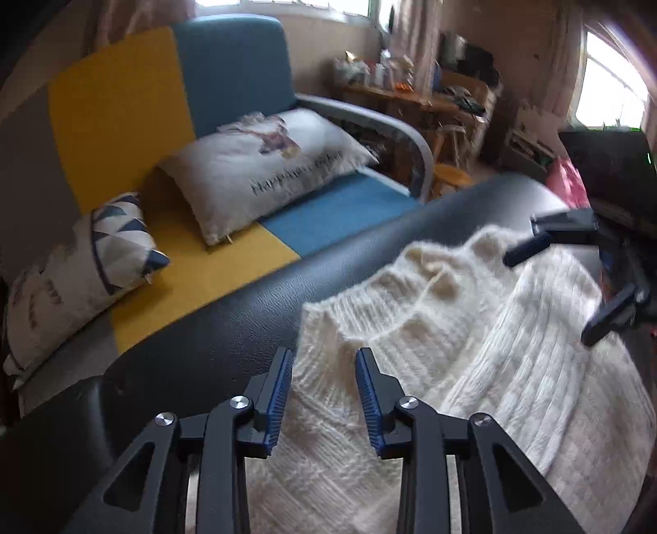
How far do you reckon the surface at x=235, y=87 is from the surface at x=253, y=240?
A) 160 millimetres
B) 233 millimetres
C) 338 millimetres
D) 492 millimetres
D) 492 millimetres
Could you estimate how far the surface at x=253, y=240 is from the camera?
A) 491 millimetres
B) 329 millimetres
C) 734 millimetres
A) 491 millimetres
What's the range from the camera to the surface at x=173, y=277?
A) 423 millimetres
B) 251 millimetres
A) 423 millimetres
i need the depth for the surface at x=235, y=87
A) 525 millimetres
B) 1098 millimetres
A) 525 millimetres
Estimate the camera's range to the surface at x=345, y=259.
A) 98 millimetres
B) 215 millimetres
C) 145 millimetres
B) 215 millimetres
